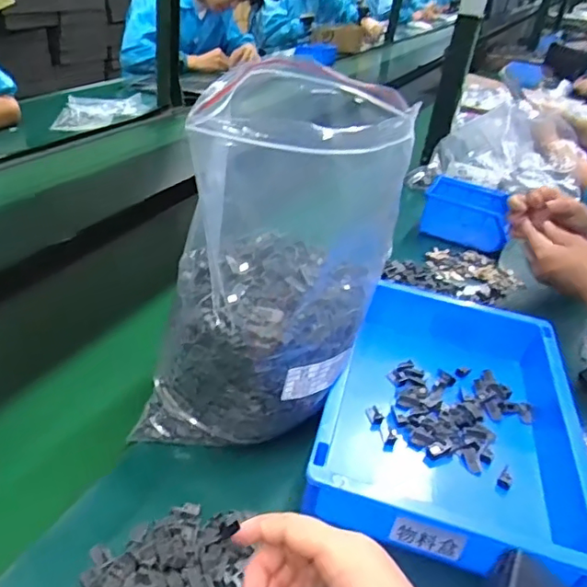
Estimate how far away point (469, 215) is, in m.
0.93
